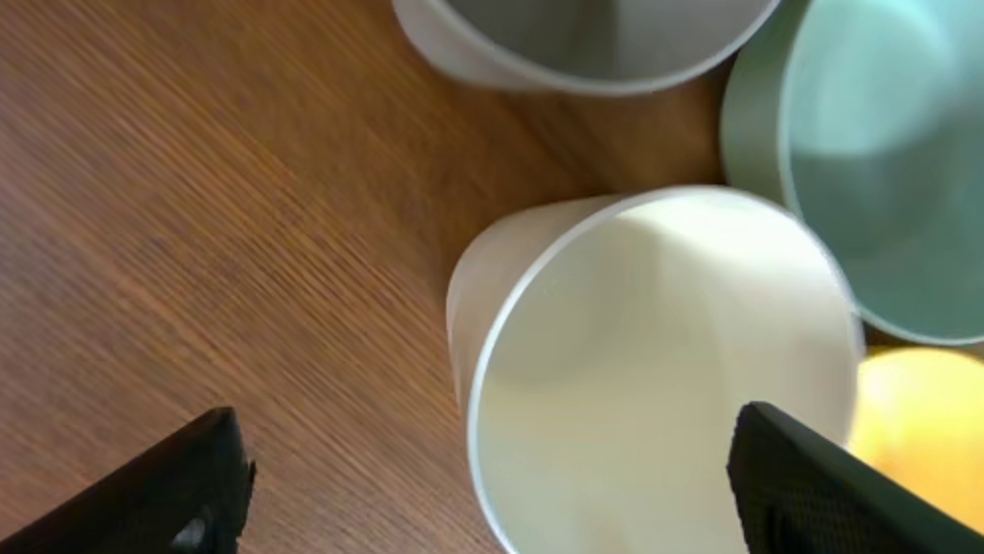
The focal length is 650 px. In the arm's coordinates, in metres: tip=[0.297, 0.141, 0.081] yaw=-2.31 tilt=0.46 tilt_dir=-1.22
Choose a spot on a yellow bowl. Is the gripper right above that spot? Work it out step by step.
Yellow bowl: pixel (951, 431)
Where the gripper would land: (481, 425)
Offset right in the picture ≈ 0.165 m
Offset up in the picture ≈ -0.040 m
Picture right, in the arm's axes = (cos(yaw), sin(yaw)) = (cos(-2.31), sin(-2.31)) = (-0.674, -0.739)
Picture up, in the arm's axes = (-sin(yaw), cos(yaw)) = (0.739, -0.674)
Move = offset right * picture right + offset up * picture up = 0.165 * (-0.674, -0.739) + (-0.040) * (0.739, -0.674) = (-0.141, -0.095) m
Target = tip + move = (0.297, 0.141) + (-0.141, -0.095) = (0.156, 0.046) m
Length of the move = sqrt((-0.141)^2 + (-0.095)^2) = 0.170 m
Lined up (within 0.02 m)? 0.170 >= 0.02, so no
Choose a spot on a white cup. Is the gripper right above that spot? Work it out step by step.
White cup: pixel (649, 310)
Where the gripper would land: (481, 425)
Offset right in the picture ≈ 0.066 m
Offset up in the picture ≈ 0.000 m
Picture right, in the arm's axes = (cos(yaw), sin(yaw)) = (cos(-2.31), sin(-2.31)) = (-0.674, -0.739)
Picture up, in the arm's axes = (-sin(yaw), cos(yaw)) = (0.739, -0.674)
Move = offset right * picture right + offset up * picture up = 0.066 * (-0.674, -0.739) + 0.000 * (0.739, -0.674) = (-0.044, -0.049) m
Target = tip + move = (0.297, 0.141) + (-0.044, -0.049) = (0.253, 0.092) m
Length of the move = sqrt((-0.044)^2 + (-0.049)^2) = 0.066 m
Lined up (within 0.02 m)? 0.066 >= 0.02, so no
